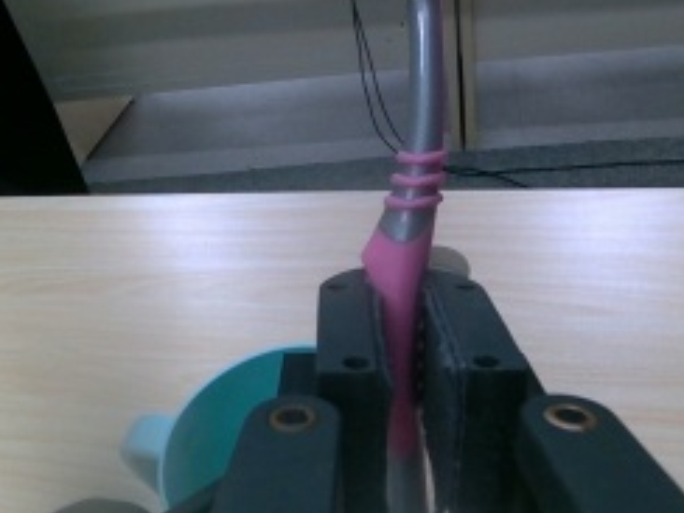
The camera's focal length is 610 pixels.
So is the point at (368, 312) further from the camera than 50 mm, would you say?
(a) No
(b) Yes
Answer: (b) Yes
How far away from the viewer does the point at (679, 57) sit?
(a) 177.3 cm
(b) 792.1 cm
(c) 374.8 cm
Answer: (a) 177.3 cm
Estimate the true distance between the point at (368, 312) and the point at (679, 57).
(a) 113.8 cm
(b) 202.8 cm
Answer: (b) 202.8 cm
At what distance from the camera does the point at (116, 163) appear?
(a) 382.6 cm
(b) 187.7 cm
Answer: (b) 187.7 cm
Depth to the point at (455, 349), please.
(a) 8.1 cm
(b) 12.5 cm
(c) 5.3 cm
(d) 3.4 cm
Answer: (a) 8.1 cm
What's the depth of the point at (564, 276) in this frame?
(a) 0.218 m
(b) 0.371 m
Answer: (b) 0.371 m
